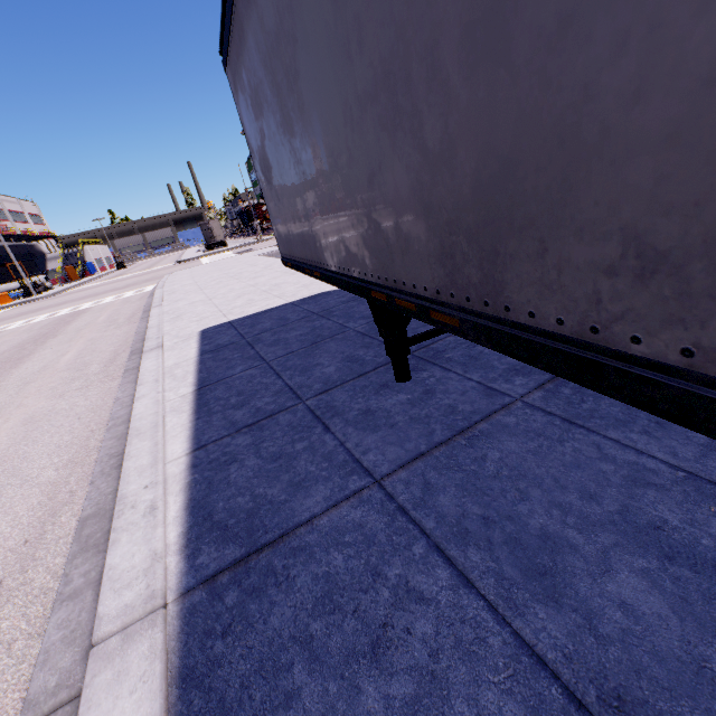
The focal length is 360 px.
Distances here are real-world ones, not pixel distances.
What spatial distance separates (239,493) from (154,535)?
53 centimetres

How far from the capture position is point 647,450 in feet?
6.51

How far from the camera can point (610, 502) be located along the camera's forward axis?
1748mm

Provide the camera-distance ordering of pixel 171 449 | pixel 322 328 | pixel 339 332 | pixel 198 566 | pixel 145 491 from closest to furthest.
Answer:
1. pixel 198 566
2. pixel 145 491
3. pixel 171 449
4. pixel 339 332
5. pixel 322 328

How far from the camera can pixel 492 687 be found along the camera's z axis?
1.22 meters

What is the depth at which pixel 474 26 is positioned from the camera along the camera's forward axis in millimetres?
1108

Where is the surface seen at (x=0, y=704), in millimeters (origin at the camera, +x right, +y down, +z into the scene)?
(-1780, 1725, 1783)

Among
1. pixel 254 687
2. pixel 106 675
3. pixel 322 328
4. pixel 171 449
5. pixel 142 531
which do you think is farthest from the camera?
pixel 322 328

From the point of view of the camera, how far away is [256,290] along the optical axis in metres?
9.70

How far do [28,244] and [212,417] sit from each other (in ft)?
268

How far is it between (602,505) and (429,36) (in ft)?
7.05

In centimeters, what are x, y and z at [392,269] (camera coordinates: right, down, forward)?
(21, -55, 223)

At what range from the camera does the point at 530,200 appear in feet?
3.74

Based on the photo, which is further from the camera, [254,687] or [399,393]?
[399,393]

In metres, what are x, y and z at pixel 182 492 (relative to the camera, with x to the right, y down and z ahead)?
(-1.25, 0.96, 2.55)

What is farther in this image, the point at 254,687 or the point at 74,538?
the point at 74,538

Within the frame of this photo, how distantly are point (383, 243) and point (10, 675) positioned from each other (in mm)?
3141

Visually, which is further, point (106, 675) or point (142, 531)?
point (142, 531)

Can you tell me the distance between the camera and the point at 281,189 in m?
4.23

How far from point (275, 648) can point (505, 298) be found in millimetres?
1708

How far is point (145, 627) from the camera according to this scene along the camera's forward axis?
1.67 metres

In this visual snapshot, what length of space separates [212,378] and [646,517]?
424 centimetres

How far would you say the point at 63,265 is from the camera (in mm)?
57812
